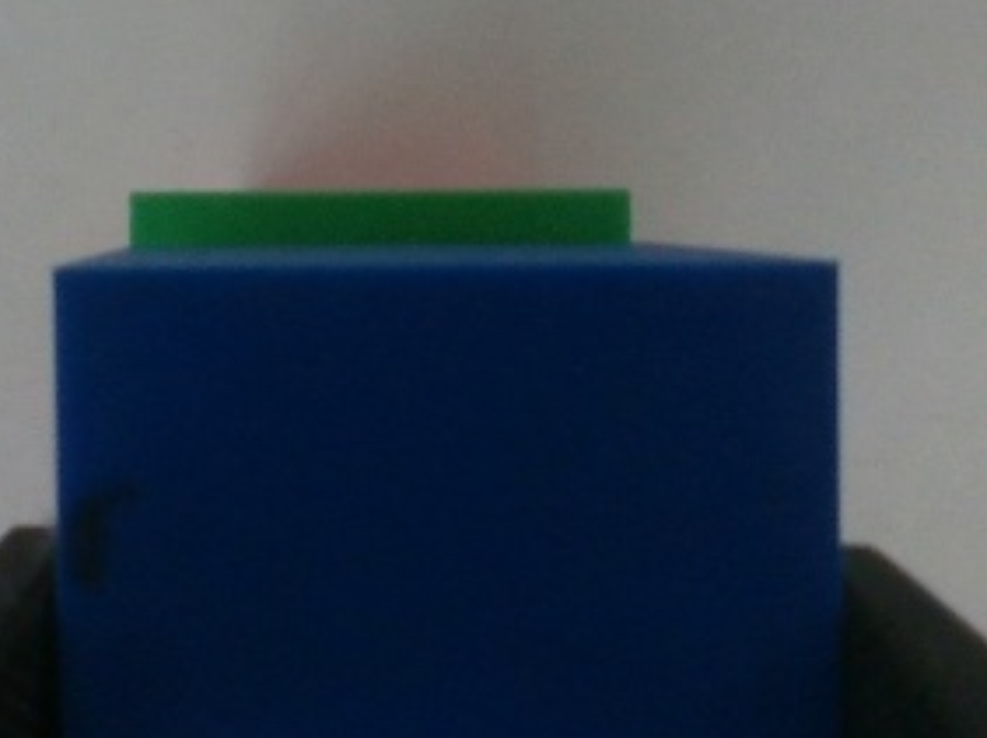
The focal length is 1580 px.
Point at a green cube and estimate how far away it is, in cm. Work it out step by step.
Pixel: (376, 218)
Opposite edges: (131, 220), (631, 220)
Apparent size = 631 − 131 = 500 px
True size ≈ 7.9 cm
Distance from the camera = focal length × true size / apparent size = 1580 × 7.9 / 500 = 25.0 cm
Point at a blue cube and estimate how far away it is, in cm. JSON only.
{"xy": [446, 547], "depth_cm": 10.3}
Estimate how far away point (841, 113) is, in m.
0.254
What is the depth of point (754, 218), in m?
0.253
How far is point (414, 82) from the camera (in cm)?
25.4
